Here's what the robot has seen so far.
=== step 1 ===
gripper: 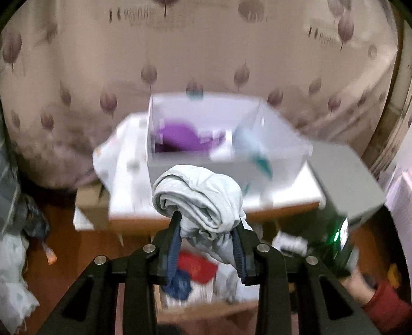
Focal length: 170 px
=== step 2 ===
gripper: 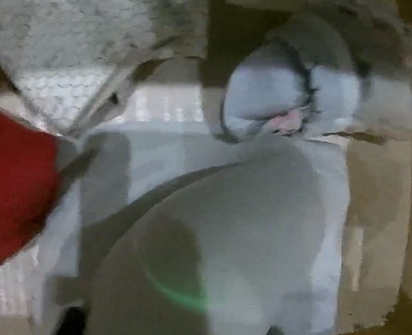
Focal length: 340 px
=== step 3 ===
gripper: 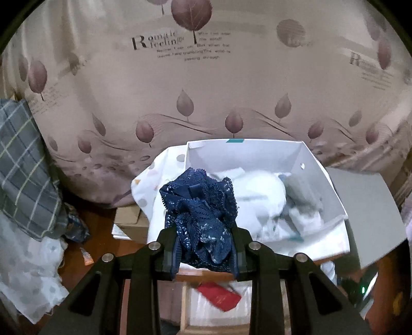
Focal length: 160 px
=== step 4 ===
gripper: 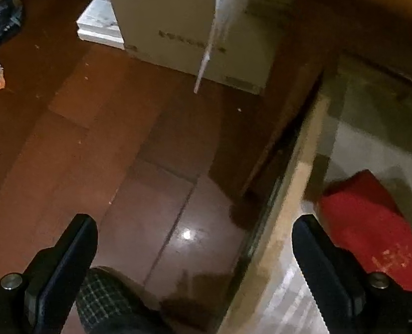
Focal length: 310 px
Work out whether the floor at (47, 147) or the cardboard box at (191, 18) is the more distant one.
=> The floor
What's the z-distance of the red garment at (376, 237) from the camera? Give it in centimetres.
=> Approximately 20.3 centimetres
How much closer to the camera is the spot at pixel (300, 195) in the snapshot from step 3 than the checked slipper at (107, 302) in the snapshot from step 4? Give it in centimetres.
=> 14.7 centimetres
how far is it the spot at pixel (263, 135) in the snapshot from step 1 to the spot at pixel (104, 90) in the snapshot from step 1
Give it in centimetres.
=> Approximately 50.4 centimetres
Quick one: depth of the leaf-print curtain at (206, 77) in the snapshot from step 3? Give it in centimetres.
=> Approximately 35.9 centimetres
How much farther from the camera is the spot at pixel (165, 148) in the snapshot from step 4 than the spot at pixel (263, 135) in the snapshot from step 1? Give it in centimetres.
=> 11.0 centimetres
